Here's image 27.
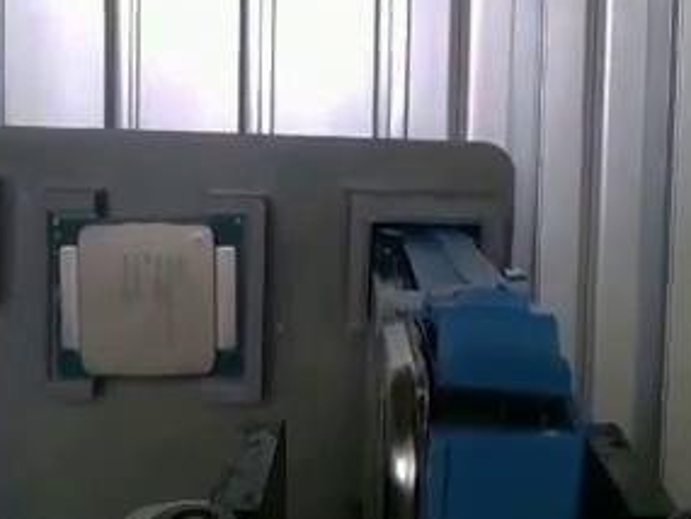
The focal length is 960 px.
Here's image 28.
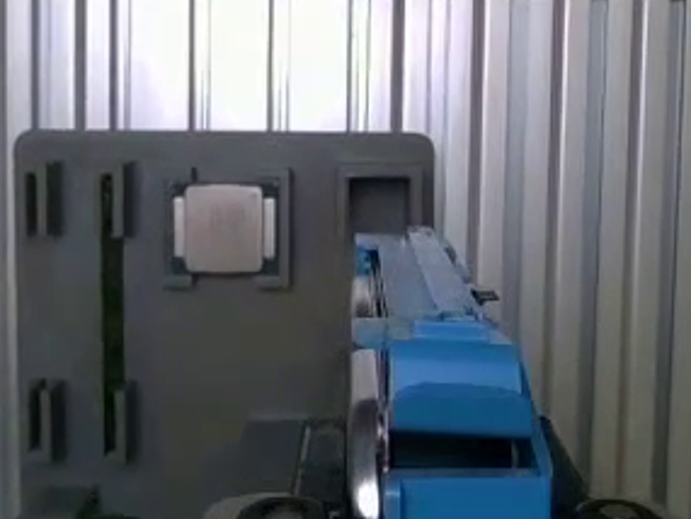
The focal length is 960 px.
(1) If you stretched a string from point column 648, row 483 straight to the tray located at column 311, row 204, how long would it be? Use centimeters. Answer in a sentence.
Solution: The direct distance between point column 648, row 483 and the tray located at column 311, row 204 works out to 22.5 cm.
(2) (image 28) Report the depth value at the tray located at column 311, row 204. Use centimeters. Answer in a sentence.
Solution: The depth at the tray located at column 311, row 204 is 47.0 cm.
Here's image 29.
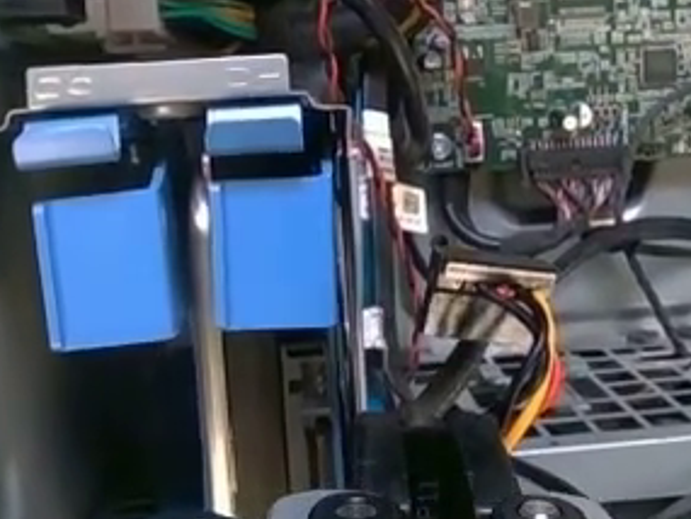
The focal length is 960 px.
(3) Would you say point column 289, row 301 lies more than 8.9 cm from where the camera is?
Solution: Yes.
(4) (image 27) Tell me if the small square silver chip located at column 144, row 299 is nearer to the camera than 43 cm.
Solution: Yes.
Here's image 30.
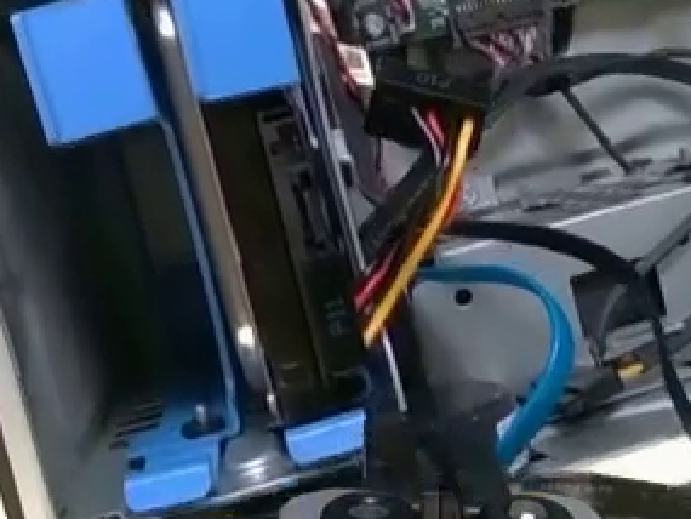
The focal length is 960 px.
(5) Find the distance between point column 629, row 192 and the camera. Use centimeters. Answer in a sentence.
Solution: Along the camera's viewing axis, point column 629, row 192 is 27.9 cm out.
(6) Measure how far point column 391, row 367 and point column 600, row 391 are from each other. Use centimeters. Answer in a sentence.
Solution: The segment joining point column 391, row 367 and point column 600, row 391 has a length of 6.2 cm.
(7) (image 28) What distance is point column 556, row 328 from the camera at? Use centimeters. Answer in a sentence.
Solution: By my estimate, point column 556, row 328 is 48.8 cm from the camera.
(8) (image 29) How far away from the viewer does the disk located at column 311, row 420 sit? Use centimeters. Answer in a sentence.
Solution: The image puts the disk located at column 311, row 420 at a depth of 17.8 cm.
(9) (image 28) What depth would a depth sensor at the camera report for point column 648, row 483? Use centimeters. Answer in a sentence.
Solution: Relative to the camera, point column 648, row 483 sits at a depth of 49.9 cm.
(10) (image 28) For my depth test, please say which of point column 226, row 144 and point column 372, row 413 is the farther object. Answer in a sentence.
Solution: Comparing point column 372, row 413 and point column 226, row 144, the more distant object is point column 226, row 144.
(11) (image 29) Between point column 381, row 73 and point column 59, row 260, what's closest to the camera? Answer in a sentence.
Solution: Of the two, point column 381, row 73 and point column 59, row 260, the one nearest the camera is point column 59, row 260.
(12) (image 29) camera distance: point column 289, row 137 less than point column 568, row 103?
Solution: Yes.
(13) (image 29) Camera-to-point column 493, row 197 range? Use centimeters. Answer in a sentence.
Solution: Point column 493, row 197 appears at a camera distance of 31.3 cm.
